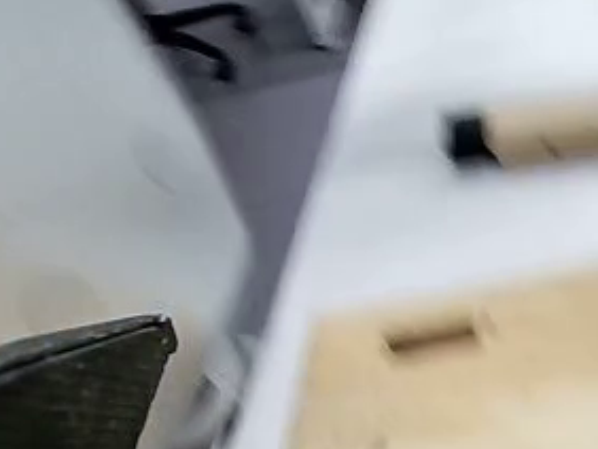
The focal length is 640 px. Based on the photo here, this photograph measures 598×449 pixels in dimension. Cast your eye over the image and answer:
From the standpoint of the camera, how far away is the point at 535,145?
294 mm

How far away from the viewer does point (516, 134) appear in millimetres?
296

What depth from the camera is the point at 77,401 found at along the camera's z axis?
8.5 cm

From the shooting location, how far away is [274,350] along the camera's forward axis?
0.965ft

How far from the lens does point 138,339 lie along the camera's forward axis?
97 mm

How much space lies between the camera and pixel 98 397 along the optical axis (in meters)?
0.089

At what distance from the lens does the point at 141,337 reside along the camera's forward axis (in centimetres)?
9.8
